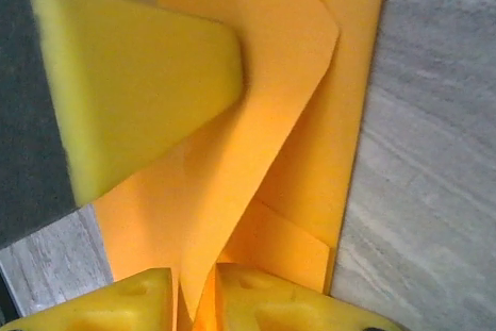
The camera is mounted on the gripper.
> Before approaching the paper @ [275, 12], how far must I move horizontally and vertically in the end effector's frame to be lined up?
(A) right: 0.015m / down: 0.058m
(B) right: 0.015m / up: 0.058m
(B) right: 0.015m / up: 0.058m
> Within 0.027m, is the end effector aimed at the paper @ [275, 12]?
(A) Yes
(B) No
(B) No
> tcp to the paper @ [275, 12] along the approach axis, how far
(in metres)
0.009m
